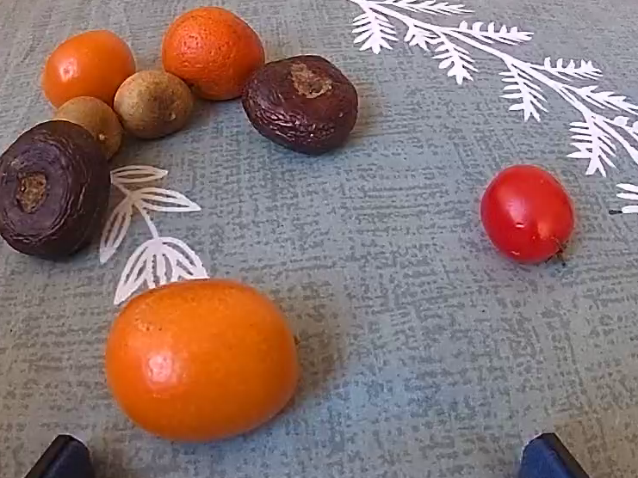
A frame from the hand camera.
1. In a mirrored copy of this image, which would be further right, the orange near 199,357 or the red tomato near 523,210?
The orange.
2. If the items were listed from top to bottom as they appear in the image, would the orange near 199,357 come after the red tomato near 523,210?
Yes.
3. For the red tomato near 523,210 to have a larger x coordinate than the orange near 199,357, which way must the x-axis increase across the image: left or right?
Right.
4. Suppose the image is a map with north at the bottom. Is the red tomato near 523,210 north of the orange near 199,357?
No.
